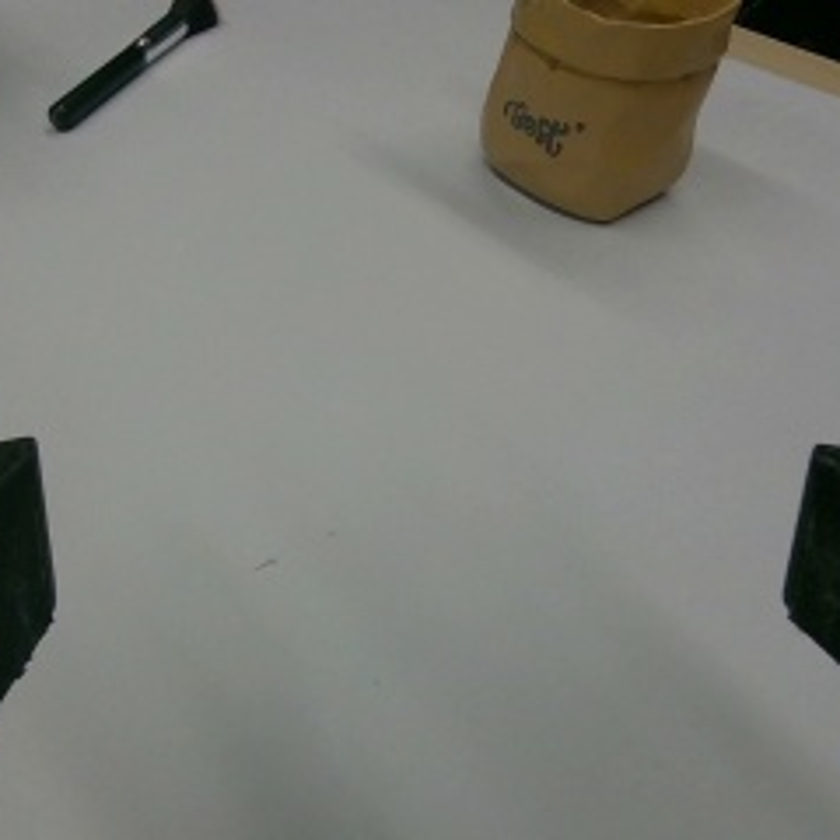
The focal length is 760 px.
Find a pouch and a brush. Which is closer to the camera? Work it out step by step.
Pouch: at (603, 99), depth ≈ 26.6 cm
Brush: at (131, 61), depth ≈ 38.7 cm
Comparison: 26.6 < 38.7
Answer: pouch
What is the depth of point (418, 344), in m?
0.252
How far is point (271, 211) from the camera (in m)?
0.306
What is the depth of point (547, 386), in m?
0.239
